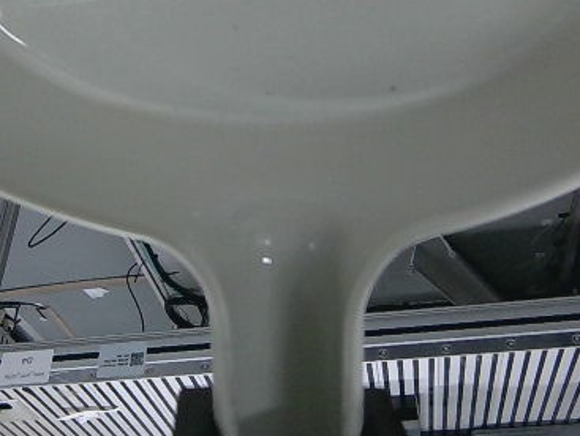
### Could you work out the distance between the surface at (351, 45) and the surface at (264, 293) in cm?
8.3 centimeters.

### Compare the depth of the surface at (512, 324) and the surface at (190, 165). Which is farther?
The surface at (512, 324).

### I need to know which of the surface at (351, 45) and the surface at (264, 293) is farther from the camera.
The surface at (351, 45).

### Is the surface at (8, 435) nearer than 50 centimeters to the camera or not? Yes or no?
No.

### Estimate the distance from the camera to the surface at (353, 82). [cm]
20.1 centimeters.

